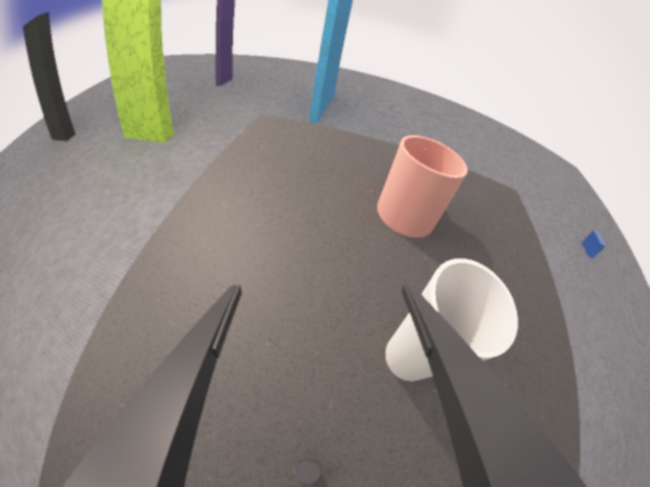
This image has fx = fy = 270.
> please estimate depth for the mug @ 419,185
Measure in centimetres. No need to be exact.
29 centimetres
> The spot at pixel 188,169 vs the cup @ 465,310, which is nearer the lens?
the cup @ 465,310
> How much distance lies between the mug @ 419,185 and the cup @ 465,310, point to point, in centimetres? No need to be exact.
15 centimetres
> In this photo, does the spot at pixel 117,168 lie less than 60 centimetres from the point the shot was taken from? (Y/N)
N
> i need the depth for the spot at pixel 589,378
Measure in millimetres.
926 millimetres
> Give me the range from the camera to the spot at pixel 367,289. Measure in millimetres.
285 millimetres
